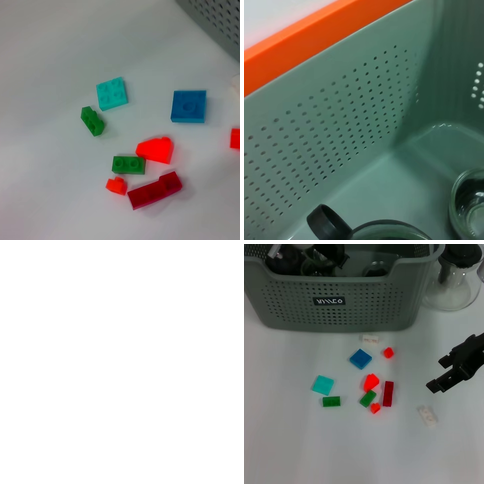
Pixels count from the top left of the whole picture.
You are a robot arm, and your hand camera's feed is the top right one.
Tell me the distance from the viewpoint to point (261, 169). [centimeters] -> 23.4 centimeters
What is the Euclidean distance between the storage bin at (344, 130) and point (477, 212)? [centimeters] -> 14.7 centimeters
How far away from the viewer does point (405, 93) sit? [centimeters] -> 30.1 centimeters
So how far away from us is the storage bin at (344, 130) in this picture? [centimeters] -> 27.2 centimeters
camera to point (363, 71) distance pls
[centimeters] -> 24.4 centimeters
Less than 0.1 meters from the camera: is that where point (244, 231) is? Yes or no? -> no
